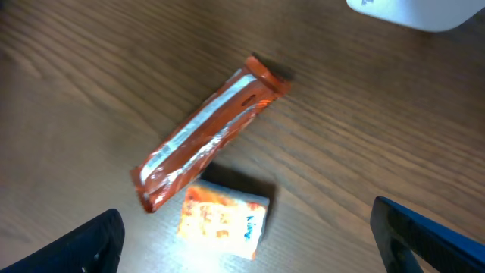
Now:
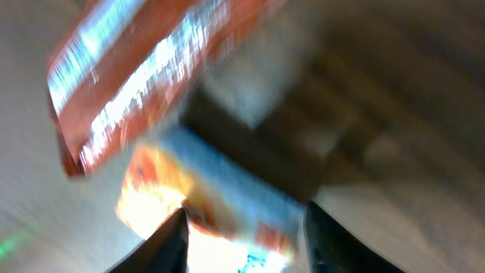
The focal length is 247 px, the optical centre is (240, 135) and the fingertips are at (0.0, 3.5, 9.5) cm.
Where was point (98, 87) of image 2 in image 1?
[172, 164]
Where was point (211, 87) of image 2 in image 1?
[217, 161]
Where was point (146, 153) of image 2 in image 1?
[192, 190]
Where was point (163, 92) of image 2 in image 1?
[200, 164]
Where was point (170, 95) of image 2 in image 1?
[203, 164]
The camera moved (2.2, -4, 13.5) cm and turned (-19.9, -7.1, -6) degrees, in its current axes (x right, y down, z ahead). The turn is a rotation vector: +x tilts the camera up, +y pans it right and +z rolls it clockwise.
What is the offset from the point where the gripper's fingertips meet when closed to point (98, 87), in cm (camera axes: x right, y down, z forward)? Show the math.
Same point in image 1: (172, 164)
Lens distortion: small
Without the rotation = (172, 164) rotated by (19.9, 7.1, 6) degrees = (205, 72)
Shift in x = 205 - 98 = 107 px
Pixels from centre = 205 - 240 = -35 px
Depth = (focal length · move right - pixels from centre · move ahead) / shift = (247 · 2.2 - (-35) · 13.5) / 107 = (543.4 - (-472.5)) / 107 = 1015.9 / 107 = 9.5 cm
Right of the camera = (x - centre x) · depth / focal length = (98 - 240) · 9.5 / 247 = -5.5 cm
Down from the camera = (y - centre y) · depth / focal length = (87 - 135) · 9.5 / 247 = -1.8 cm
From the fingertips = (right, down, depth) - fingertips = (-5.5, -1.8, 9.5) - (0.0, 3.5, 9.5) = (-5.5, -5.3, 0.0) cm
Would closing now pinch that exact spot? no
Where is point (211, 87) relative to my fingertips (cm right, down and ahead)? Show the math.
Same point in image 1: (217, 161)
Lens distortion: small
Without the rotation = (217, 161) rotated by (19.9, 7.1, 6) degrees = (250, 73)
Shift in x = 250 - 211 = 39 px
Pixels from centre = 250 - 240 = 10 px
Depth = (focal length · move right - pixels from centre · move ahead) / shift = (247 · 2.2 - 10 · 13.5) / 39 = (543.4 - 135) / 39 = 408.4 / 39 = 10.5 cm
Right of the camera = (x - centre x) · depth / focal length = (211 - 240) · 10.5 / 247 = -1.2 cm
Down from the camera = (y - centre y) · depth / focal length = (87 - 135) · 10.5 / 247 = -2.0 cm
From the fingertips = (right, down, depth) - fingertips = (-1.2, -2.0, 10.5) - (0.0, 3.5, 9.5) = (-1.2, -5.5, 1.0) cm
Would closing now pinch that exact spot? no
